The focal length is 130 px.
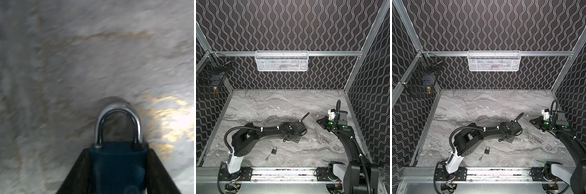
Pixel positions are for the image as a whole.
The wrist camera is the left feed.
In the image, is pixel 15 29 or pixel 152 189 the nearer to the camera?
pixel 152 189

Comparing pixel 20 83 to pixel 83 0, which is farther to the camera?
pixel 20 83

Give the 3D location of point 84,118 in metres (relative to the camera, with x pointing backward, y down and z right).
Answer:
(-0.102, 0.014, -0.008)

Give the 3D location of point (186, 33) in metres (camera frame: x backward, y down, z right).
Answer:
(-0.076, -0.038, 0.058)

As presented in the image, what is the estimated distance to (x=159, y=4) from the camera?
76mm

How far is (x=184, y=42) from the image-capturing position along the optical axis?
0.077 m

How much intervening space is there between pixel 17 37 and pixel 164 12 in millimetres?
100

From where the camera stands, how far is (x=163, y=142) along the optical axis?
0.093 m

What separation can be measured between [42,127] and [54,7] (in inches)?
3.13

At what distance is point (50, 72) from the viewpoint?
3.92 inches

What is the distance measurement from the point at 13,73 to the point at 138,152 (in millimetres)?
99

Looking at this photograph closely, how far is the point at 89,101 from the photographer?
0.322ft

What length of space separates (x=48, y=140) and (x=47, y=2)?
90 mm

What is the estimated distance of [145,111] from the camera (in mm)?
92

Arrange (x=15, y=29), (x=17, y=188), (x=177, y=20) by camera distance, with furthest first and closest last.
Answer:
(x=17, y=188) → (x=15, y=29) → (x=177, y=20)

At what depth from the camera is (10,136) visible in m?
0.116

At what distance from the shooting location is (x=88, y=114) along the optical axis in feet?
0.329
